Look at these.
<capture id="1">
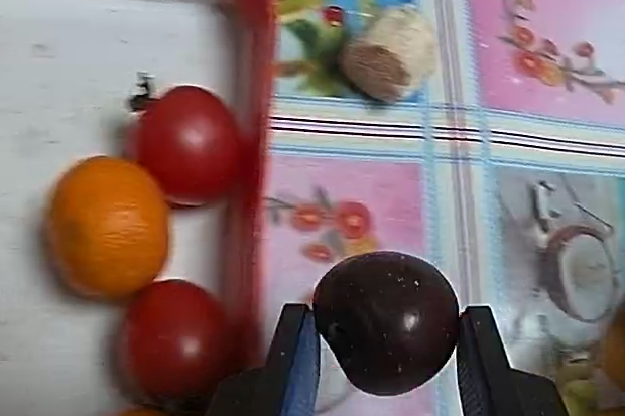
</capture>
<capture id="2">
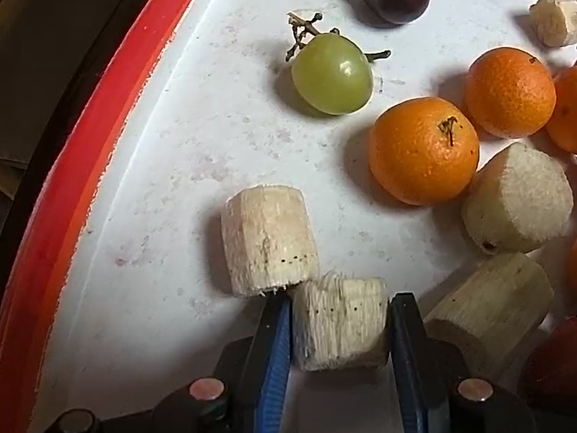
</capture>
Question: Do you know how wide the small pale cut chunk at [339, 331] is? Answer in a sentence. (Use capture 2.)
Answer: The true width of the small pale cut chunk at [339, 331] is 2.3 cm.

